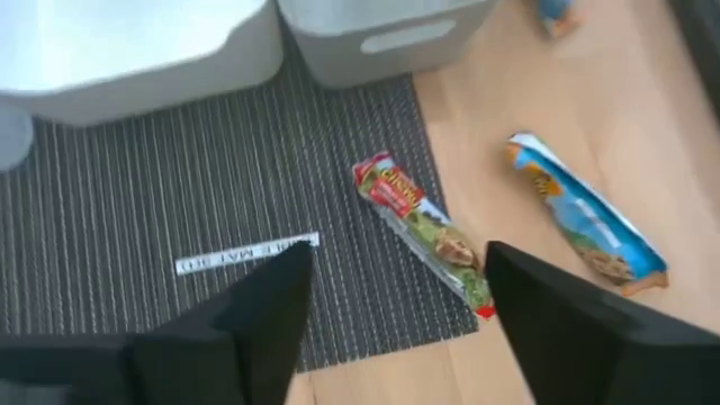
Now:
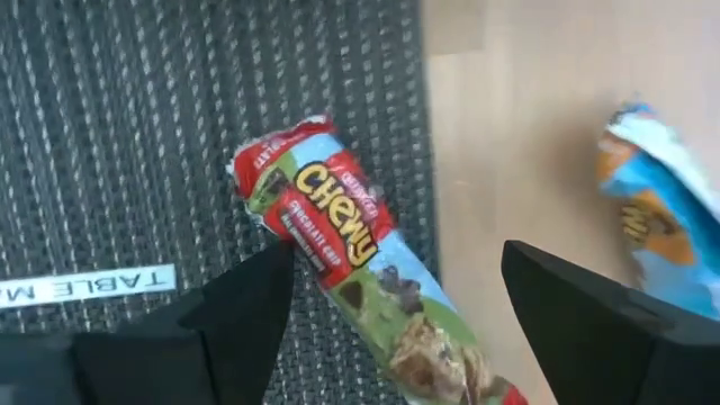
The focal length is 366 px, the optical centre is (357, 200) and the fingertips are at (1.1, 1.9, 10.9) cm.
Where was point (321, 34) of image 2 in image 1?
[378, 121]
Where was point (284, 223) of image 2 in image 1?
[378, 192]
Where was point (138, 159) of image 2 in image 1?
[301, 184]
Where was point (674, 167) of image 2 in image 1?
[539, 150]
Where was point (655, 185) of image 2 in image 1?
[533, 159]
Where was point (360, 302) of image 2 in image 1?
[417, 221]
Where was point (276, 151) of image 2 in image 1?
[368, 166]
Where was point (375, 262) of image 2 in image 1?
[420, 208]
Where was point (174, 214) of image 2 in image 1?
[318, 207]
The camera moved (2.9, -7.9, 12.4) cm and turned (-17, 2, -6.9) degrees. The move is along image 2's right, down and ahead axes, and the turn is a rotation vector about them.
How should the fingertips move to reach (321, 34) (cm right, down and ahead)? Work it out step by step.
In image 1: (378, 121)
Lens distortion: small
Corrected for the turn = (378, 121) rotated by (17, -2, 6.9) degrees = (384, -1)
Shift in x = 384 − 321 = 63 px
Pixels from centre = 384 − 357 = 27 px
Depth = (focal length × move right − pixels from centre × move ahead) / shift = (366 × 2.9 − 27 × 12.4) / 63 = (1061.4 − 334.8) / 63 = 726.6 / 63 = 11.5 cm
Right of the camera = (x − centre x) × depth / focal length = (321 − 357) × 11.5 / 366 = -1.1 cm
Down from the camera = (y − centre y) × depth / focal length = (34 − 200) × 11.5 / 366 = -5.2 cm
From the fingertips = (right, down, depth) − fingertips = (-1.1, -5.2, 11.5) − (1.1, 1.9, 10.9) = (-2.2, -7.1, 0.6) cm
Would the fingertips close on that exact spot? no
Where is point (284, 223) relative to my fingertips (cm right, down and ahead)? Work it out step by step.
In image 1: (378, 192)
Lens distortion: small
Corrected for the turn = (378, 192) rotated by (17, -2, 6.9) degrees = (374, 82)
Shift in y = 82 − 223 = -141 px
Pixels from centre = 82 − 200 = -118 px
Depth = (focal length × move down − pixels from centre × move ahead) / shift = (366 × (-7.9) − (-118) × 12.4) / (-141) = (-2891.4 − (-1463.2)) / (-141) = -1428.2 / (-141) = 10.1 cm
Right of the camera = (x − centre x) × depth / focal length = (284 − 357) × 10.1 / 366 = -2.0 cm
Down from the camera = (y − centre y) × depth / focal length = (223 − 200) × 10.1 / 366 = 0.6 cm
From the fingertips = (right, down, depth) − fingertips = (-2.0, 0.6, 10.1) − (1.1, 1.9, 10.9) = (-3.1, -1.3, -0.8) cm
Would the fingertips close on that exact spot? maybe
